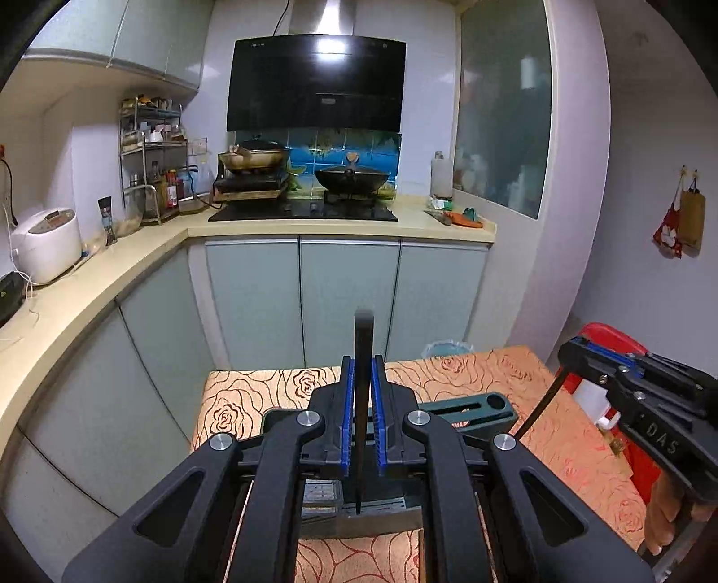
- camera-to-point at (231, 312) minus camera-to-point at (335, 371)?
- 23.4 inches
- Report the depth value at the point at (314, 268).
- 39.4 inches
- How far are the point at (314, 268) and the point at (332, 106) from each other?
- 31.6 inches
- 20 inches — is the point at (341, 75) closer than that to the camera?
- no
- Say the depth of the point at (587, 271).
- 65.2 inches
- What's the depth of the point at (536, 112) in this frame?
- 24.7 inches
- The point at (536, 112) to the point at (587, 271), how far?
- 65.6 inches
